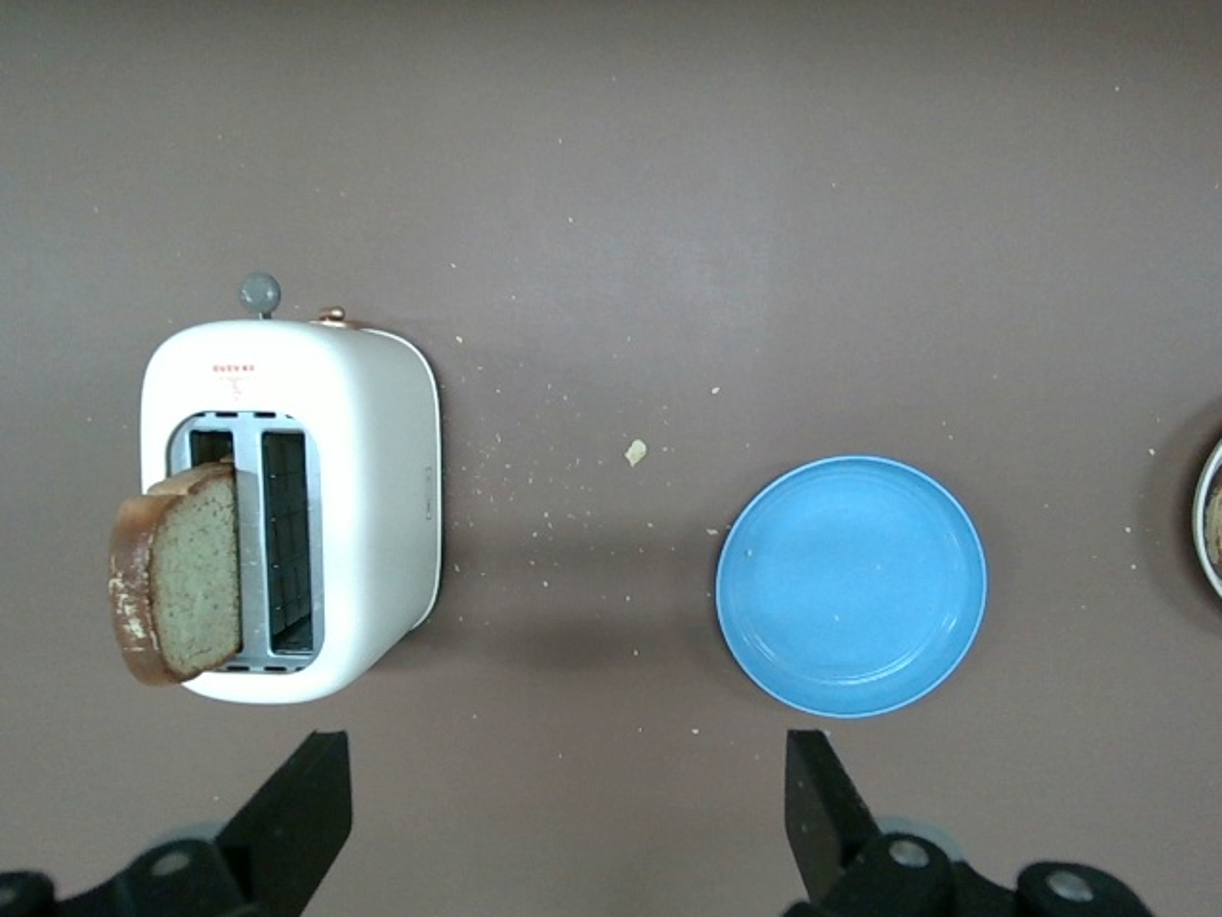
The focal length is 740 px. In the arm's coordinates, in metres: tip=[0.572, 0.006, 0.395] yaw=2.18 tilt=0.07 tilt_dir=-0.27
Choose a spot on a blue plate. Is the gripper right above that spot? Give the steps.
Blue plate: pixel (850, 572)
Going straight down, the gripper lands at: (633, 478)
Offset right in the image ~ 0.162 m
Offset up in the image ~ -0.073 m
Image right, in the arm's axes = (cos(yaw), sin(yaw)) = (cos(2.18), sin(2.18)) = (-0.572, 0.820)
Image up, in the arm's axes = (-sin(yaw), cos(yaw)) = (-0.820, -0.572)
Move = offset right * image right + offset up * image up = 0.162 * (-0.572, 0.820) + (-0.073) * (-0.820, -0.572) = (-0.033, 0.175) m
New position = tip + move = (0.572, 0.006) + (-0.033, 0.175) = (0.539, 0.181) m
Length of the move = sqrt((-0.033)**2 + 0.175**2) = 0.178 m
Lined up (within 0.02 m)? 0.178 >= 0.02, so no
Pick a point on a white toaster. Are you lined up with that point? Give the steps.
White toaster: pixel (325, 411)
Going straight down, the gripper lands at: (633, 478)
Offset right in the image ~ -0.161 m
Offset up in the image ~ 0.063 m
Image right, in the arm's axes = (cos(yaw), sin(yaw)) = (cos(2.18), sin(2.18)) = (-0.572, 0.820)
Image up, in the arm's axes = (-sin(yaw), cos(yaw)) = (-0.820, -0.572)
Move = offset right * image right + offset up * image up = -0.161 * (-0.572, 0.820) + 0.063 * (-0.820, -0.572) = (0.040, -0.168) m
New position = tip + move = (0.572, 0.006) + (0.040, -0.168) = (0.612, -0.162) m
Length of the move = sqrt(0.040**2 + (-0.168)**2) = 0.173 m
Lined up (within 0.02 m)? 0.173 >= 0.02, so no
